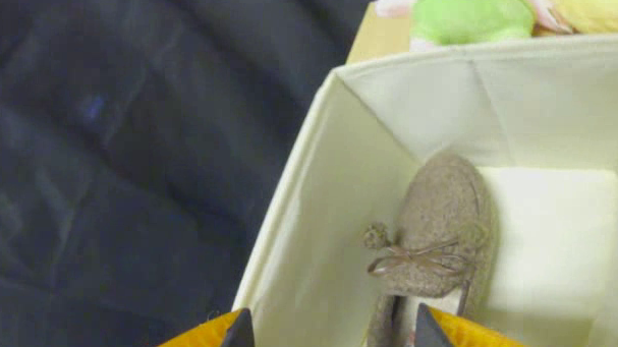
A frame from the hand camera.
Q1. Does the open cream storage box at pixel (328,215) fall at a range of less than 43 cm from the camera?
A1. Yes

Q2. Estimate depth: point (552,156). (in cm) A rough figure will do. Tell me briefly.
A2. The range from the camera to point (552,156) is 19 cm.

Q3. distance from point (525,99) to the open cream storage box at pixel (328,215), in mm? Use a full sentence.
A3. The straight-line distance between point (525,99) and the open cream storage box at pixel (328,215) is 146 mm.

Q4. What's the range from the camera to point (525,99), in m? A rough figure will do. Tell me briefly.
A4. Looking through the camera, point (525,99) is about 0.16 m away.

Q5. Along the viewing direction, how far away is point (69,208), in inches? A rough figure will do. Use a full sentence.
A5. Seen from the camera, point (69,208) lies at a depth of 19 in.

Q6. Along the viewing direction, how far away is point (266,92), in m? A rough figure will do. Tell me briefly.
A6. Point (266,92) appears at a camera distance of 0.63 m.

